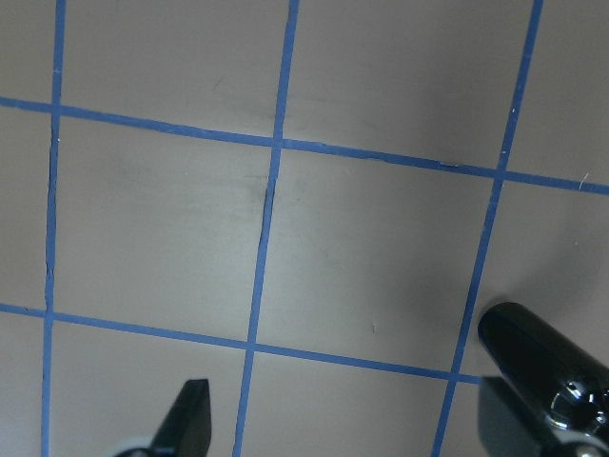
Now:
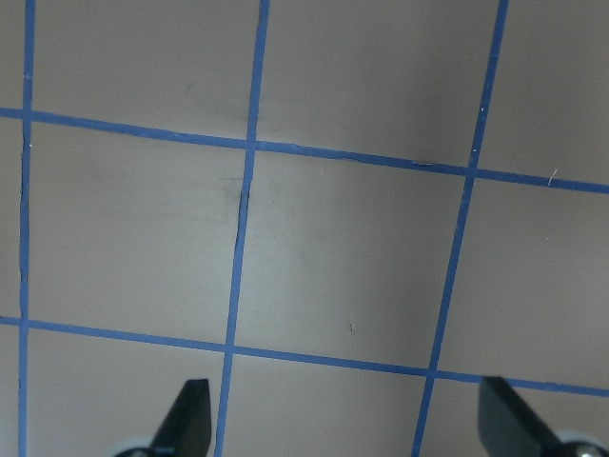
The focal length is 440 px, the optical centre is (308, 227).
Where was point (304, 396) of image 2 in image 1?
[323, 396]
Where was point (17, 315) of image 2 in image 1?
[42, 307]
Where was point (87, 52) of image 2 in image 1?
[116, 48]
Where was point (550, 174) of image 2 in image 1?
[581, 178]
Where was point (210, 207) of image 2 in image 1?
[235, 204]
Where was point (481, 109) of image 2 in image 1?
[512, 110]
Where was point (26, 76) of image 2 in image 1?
[56, 71]
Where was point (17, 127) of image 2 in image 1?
[46, 121]
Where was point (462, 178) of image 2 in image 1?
[491, 180]
